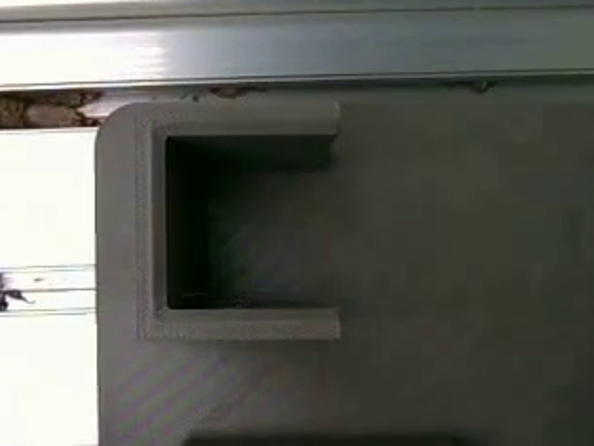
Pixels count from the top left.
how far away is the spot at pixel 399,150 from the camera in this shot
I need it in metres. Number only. 0.164
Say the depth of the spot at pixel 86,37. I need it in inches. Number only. 6.6
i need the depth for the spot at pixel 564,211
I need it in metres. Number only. 0.163
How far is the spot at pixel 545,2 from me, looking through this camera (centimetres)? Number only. 17.3
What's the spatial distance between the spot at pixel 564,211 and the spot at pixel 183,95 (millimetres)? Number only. 86
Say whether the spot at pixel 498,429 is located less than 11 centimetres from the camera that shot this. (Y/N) N.
